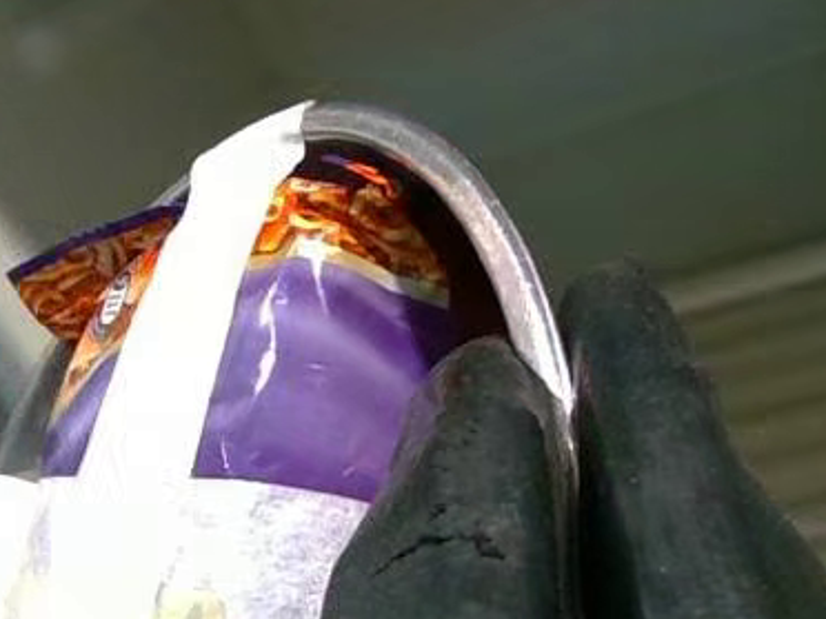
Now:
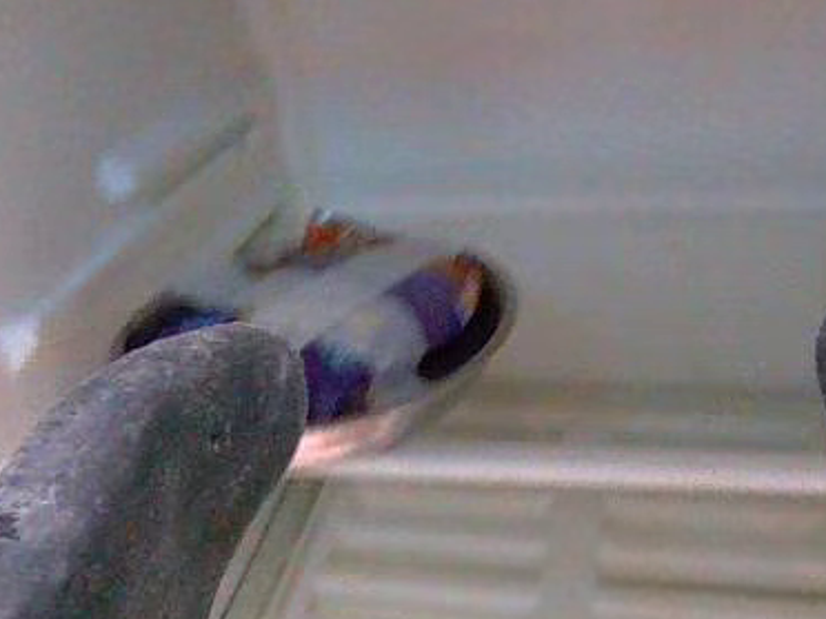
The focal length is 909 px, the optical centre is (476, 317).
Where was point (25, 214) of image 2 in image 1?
hidden
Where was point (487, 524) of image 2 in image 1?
hidden
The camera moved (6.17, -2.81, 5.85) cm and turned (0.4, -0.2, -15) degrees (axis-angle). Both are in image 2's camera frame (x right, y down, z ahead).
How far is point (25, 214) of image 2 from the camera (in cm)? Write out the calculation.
In image 1: hidden, so can't triangulate
Depth by eye ≈ 32.4 cm
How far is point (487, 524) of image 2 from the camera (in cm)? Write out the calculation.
In image 1: hidden, so can't triangulate
Depth by eye ≈ 52.7 cm
